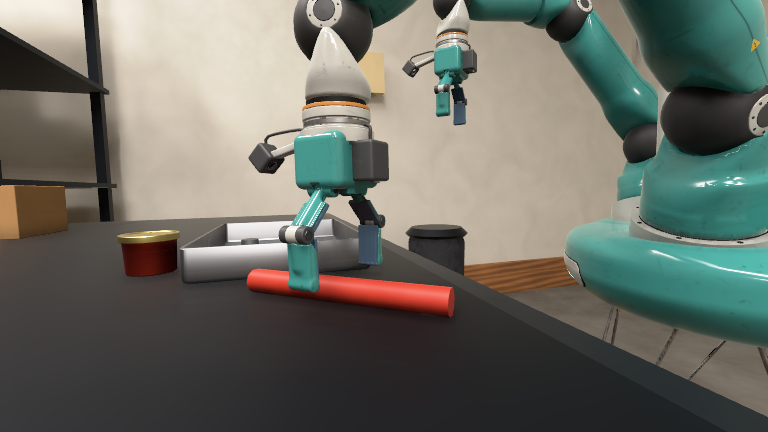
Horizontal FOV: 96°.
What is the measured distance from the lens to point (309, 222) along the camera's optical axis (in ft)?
0.93

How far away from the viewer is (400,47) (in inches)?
110.67

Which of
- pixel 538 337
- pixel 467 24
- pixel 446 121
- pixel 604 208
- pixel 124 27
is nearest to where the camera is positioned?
pixel 538 337

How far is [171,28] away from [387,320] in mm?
2857

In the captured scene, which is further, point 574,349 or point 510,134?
point 510,134

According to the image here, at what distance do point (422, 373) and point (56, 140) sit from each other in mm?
2971

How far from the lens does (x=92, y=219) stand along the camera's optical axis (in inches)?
90.46

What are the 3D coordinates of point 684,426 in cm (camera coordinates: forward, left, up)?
(16.0, -13.8, -9.7)

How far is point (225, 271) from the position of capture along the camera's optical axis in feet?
1.42

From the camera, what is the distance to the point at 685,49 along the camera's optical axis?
0.36m

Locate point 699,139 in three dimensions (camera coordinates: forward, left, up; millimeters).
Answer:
(409, -372, 90)

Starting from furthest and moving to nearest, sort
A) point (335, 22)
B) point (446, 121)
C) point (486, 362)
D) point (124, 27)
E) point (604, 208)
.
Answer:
1. point (604, 208)
2. point (446, 121)
3. point (124, 27)
4. point (335, 22)
5. point (486, 362)

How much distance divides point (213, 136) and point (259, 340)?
2.56 m

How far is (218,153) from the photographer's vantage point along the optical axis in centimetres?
248.5

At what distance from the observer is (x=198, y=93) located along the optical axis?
242.3 centimetres

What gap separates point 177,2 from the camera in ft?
7.71

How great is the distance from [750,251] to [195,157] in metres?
2.73

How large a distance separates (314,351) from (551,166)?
11.580ft

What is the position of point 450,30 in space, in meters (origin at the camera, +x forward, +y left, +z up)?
(0.659, -0.126, 0.353)

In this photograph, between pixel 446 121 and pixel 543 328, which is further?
pixel 446 121

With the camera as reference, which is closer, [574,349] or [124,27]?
[574,349]

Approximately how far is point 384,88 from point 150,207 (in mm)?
1882

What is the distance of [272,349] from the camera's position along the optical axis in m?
0.24
